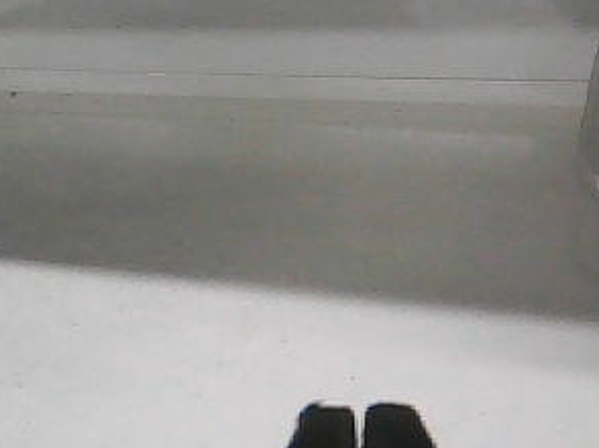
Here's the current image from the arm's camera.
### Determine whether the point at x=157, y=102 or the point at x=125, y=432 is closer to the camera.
point at x=125, y=432

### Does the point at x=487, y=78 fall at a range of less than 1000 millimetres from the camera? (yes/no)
Yes.

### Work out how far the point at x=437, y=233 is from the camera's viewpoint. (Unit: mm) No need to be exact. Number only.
548

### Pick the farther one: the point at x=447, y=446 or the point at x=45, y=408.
point at x=45, y=408

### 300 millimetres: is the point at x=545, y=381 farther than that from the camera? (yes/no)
Yes.

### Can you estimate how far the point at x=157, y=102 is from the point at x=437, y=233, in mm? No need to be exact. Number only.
286

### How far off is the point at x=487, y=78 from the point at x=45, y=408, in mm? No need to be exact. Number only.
338

